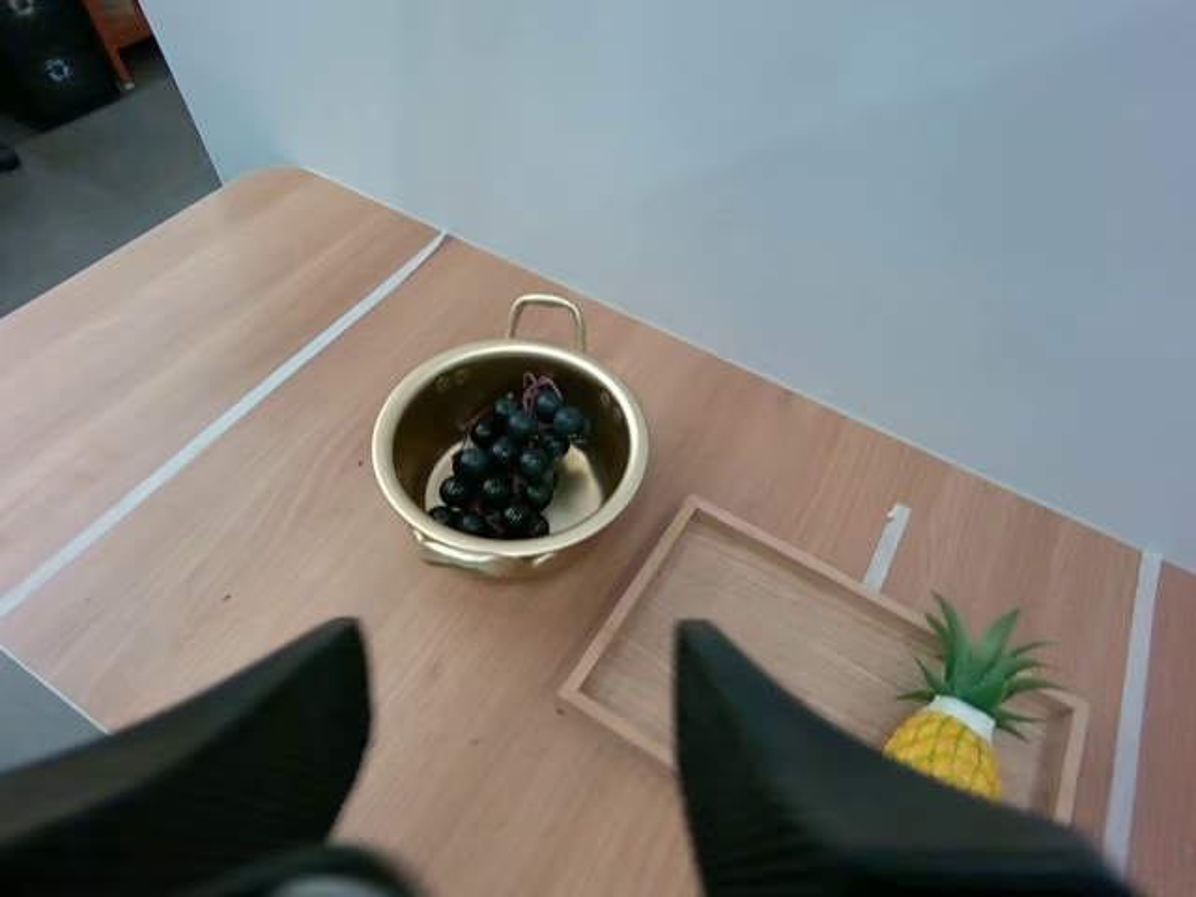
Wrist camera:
Question: Keeping the gold pot at 430,410 where it is, which way must the wooden tray at 832,640 be moved to reach it, right or left?
Answer: Left.

Question: What horizontal direction, left or right, takes the gold pot at 430,410 to the pineapple at 944,739 in this picture?
Answer: Right.

Question: in the photo, does the gold pot at 430,410 have to go down or up to get to the wooden tray at 832,640?
Answer: Down.

Question: Would the gripper, opening to 0.09 m, be wide enough for the gold pot at 430,410?
Answer: No.

